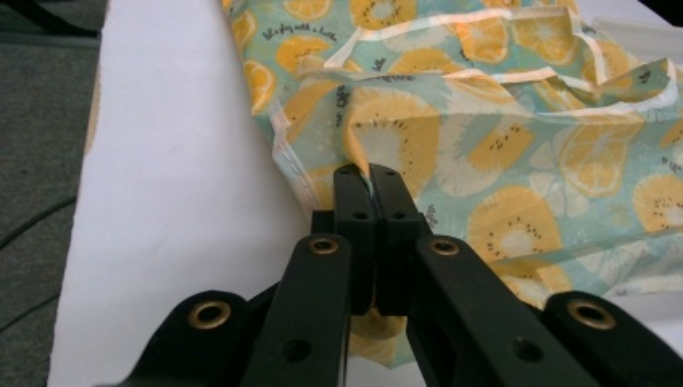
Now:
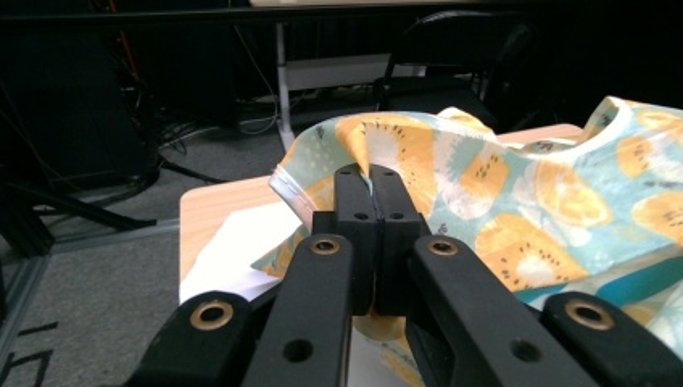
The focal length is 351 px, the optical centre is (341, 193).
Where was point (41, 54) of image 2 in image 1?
out of view
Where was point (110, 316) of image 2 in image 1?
[33, 119]
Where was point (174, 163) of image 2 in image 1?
out of view
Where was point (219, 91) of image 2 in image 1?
out of view
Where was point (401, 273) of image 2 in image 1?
on the gripper
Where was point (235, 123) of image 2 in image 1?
out of view
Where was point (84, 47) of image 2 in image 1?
out of view
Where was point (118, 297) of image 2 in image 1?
[44, 102]
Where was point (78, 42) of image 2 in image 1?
out of view
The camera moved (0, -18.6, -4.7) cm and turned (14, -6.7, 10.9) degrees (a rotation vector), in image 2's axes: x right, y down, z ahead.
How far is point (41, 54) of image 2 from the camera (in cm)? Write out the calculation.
In image 1: out of view, so can't triangulate
Depth by eye ≈ 109.5 cm
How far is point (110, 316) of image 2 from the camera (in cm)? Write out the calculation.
In image 1: (33, 119)
Lens distortion: small
Corrected for the turn = (33, 119) rotated by (-14, 6.7, -10.9) degrees = (100, 258)
Shift in y = 258 − 316 = -58 px
Pixels from centre = 258 − 193 = 65 px
Depth = (focal length × move down − pixels from centre × move ahead) ÷ shift = (351 × (-18.6) − 65 × (-4.7)) ÷ (-58) = (-6528.6 − (-305.5)) ÷ (-58) = -6223.1 ÷ (-58) = 107.3 cm
